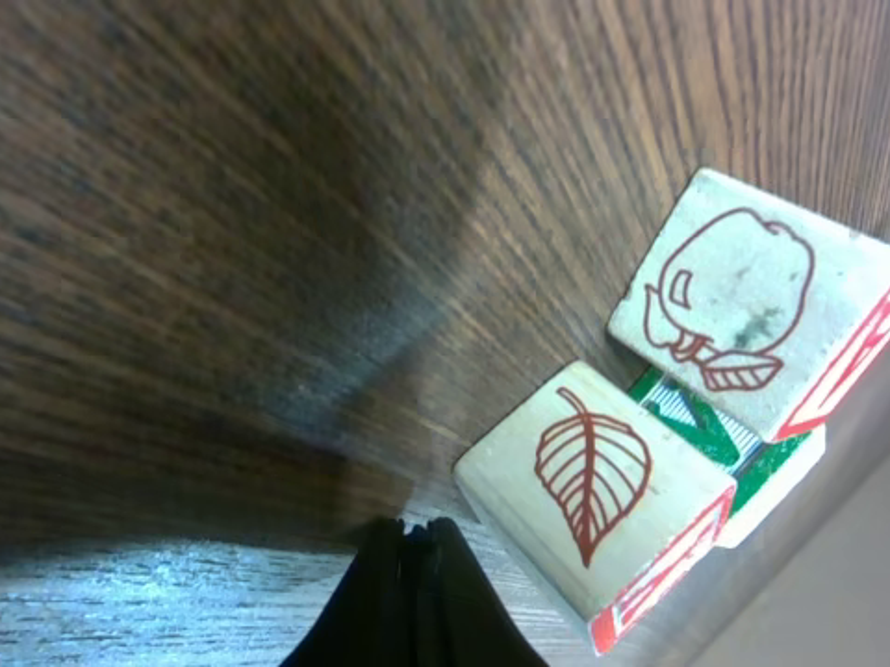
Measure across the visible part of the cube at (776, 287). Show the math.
Actual size: about 2.9 cm
Opposite edges: (702, 398), (823, 218)
Apparent size = sqrt((823 - 702)^2 + (398 - 218)^2) = 217 px
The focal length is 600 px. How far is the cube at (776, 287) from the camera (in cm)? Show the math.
Distance from the camera = focal length * actual size / apparent size = 600 * 2.9 / 217 = 8.0 cm
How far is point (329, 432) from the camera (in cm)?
7.3
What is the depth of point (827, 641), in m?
0.748
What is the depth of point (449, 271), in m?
0.070
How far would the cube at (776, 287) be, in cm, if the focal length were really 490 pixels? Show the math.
Distance from the camera = focal length * actual size / apparent size = 490 * 2.9 / 217 = 6.5 cm
